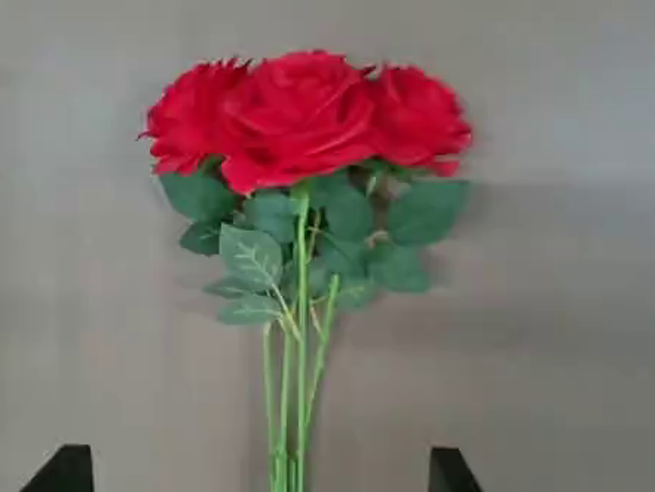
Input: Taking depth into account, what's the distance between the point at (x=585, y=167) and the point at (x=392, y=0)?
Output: 184 mm
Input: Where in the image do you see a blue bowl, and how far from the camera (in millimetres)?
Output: not found
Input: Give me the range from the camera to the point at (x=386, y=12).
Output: 417 mm
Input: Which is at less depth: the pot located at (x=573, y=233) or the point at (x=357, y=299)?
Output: not in frame
